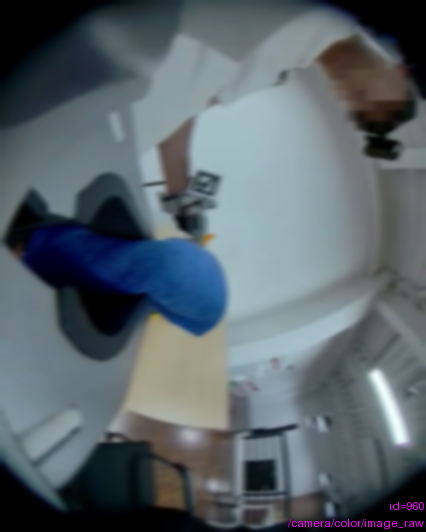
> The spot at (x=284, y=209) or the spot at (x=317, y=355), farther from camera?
spot at (x=317, y=355)
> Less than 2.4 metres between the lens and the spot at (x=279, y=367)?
Yes
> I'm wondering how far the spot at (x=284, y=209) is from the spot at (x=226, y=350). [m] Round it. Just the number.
1.2
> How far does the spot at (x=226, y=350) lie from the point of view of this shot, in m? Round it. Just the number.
0.9
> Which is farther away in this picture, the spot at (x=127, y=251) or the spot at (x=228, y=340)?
spot at (x=228, y=340)
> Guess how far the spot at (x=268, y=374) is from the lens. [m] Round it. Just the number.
2.1
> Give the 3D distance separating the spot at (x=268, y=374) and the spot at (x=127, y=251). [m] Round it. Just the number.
3.2
